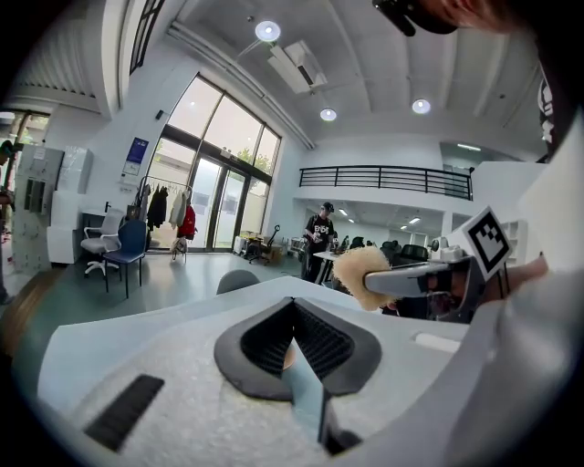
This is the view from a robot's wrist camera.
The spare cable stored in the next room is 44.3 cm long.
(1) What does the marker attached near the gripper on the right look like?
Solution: It is a square tag with a blocky black-and-white pattern.
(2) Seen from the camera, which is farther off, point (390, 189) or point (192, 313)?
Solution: Point (390, 189).
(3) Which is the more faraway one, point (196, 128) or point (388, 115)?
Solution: Point (388, 115).
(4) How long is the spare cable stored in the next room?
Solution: The spare cable is 44.3 cm long.
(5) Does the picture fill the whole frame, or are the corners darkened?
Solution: The corners are dark, as the wide-angle view fades to black around the edges.
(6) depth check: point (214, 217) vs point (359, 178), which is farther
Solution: Point (359, 178).
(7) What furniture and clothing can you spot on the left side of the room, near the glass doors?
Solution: A white chair, a blue chair, and clothes hanging on a rack.
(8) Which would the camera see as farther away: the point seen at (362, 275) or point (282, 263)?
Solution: Point (282, 263).
